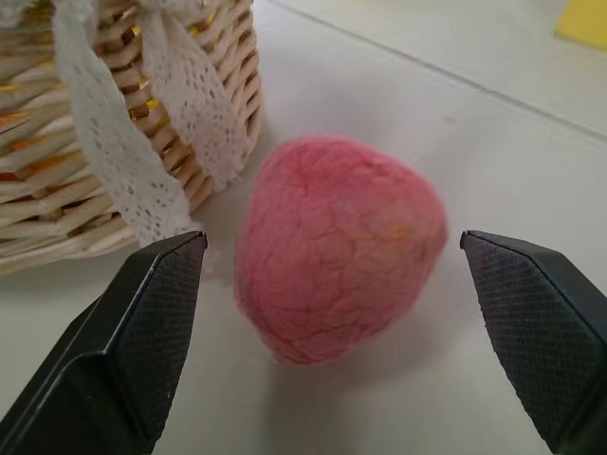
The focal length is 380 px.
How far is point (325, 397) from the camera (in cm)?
11.1
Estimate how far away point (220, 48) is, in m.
0.14
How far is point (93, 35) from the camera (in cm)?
8.8
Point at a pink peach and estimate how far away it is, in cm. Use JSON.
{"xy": [338, 246], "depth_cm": 8.5}
